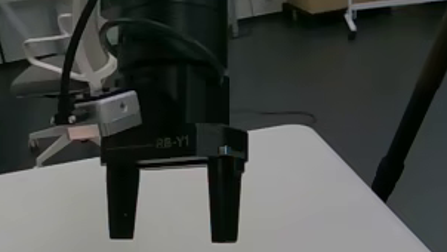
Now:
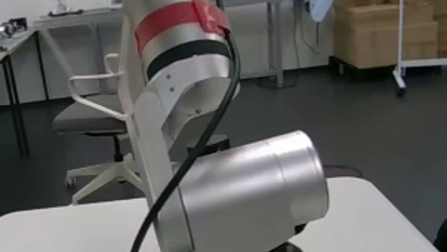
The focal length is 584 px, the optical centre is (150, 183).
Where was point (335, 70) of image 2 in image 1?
[288, 16]
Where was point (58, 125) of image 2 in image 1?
[17, 88]
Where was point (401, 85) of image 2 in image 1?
[353, 28]
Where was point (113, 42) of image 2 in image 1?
[65, 1]
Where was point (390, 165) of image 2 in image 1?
[342, 108]
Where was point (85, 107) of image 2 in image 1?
[42, 69]
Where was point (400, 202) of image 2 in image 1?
[353, 143]
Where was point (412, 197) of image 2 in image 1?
[364, 138]
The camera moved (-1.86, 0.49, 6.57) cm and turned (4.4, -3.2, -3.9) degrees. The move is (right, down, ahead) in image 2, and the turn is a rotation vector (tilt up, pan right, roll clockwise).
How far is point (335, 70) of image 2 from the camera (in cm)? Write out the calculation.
Same point in image 1: (288, 16)
Lens distortion: small
Without the rotation = (288, 16) rotated by (-4.4, 3.2, 3.9) degrees = (330, 72)
Parallax in x = 330 - 335 = -5 px, too small to triangulate
Depth by eye ≈ 491.9 cm
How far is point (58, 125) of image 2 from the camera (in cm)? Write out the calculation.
Same point in image 1: (17, 88)
Lens distortion: small
Without the rotation = (17, 88) rotated by (-4.4, 3.2, 3.9) degrees = (57, 127)
Parallax in y = 127 - 125 = 2 px, too small to triangulate
Depth by eye ≈ 279.6 cm
